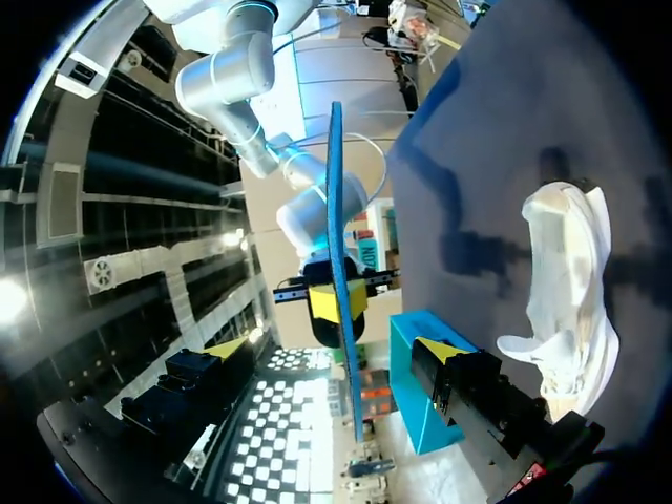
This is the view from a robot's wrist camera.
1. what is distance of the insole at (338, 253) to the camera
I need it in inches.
Approx. 4.8 in
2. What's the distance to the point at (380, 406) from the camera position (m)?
Approx. 3.331 m
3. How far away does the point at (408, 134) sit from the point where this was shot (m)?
Approx. 0.643 m
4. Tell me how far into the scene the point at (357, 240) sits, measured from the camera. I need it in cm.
Approx. 176.9 cm
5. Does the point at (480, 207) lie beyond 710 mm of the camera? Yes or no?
No
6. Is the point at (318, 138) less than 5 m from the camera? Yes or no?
Yes
